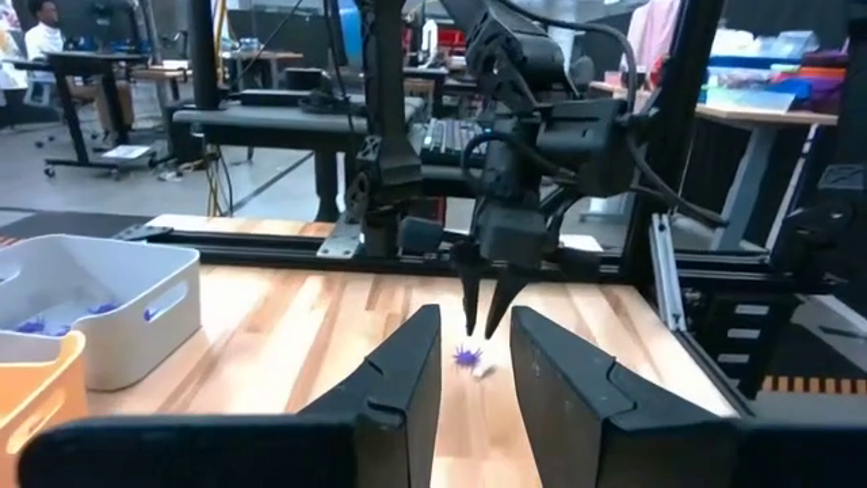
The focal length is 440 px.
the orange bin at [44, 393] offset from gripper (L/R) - 258 millimetres to the left
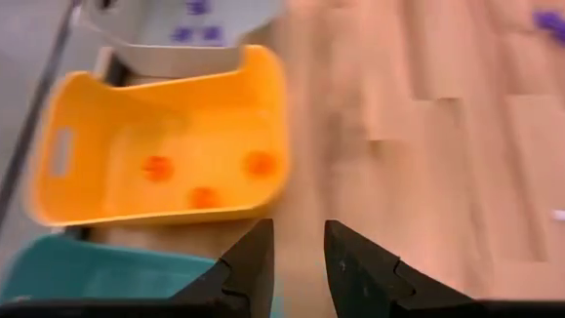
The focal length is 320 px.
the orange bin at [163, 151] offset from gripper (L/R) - 123 millimetres to the left
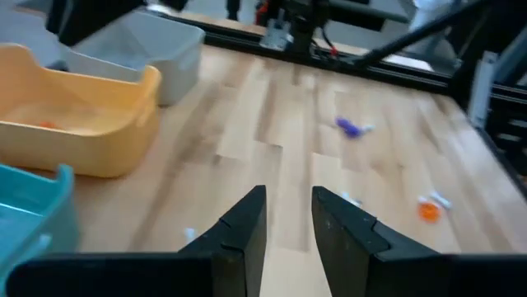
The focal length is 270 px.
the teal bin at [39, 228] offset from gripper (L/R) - 161 millimetres to the left
